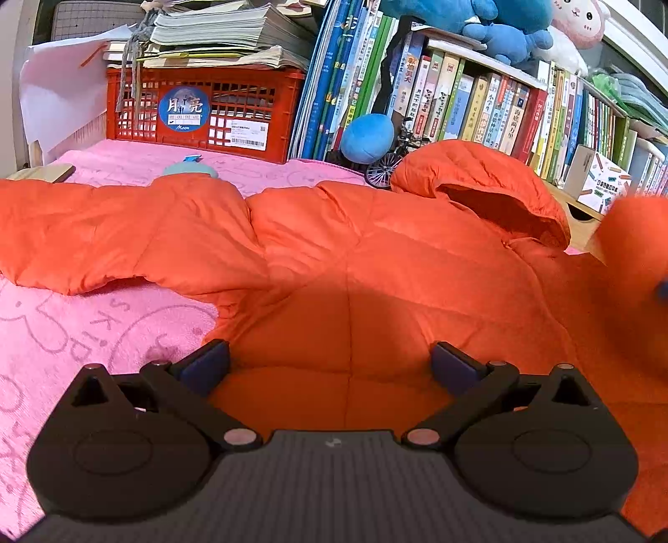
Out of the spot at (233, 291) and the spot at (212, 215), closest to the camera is the spot at (233, 291).
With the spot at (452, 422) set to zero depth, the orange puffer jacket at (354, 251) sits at thirteen centimetres.
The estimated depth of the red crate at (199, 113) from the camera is forty centimetres.
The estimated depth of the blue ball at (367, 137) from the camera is thirty-seven centimetres.
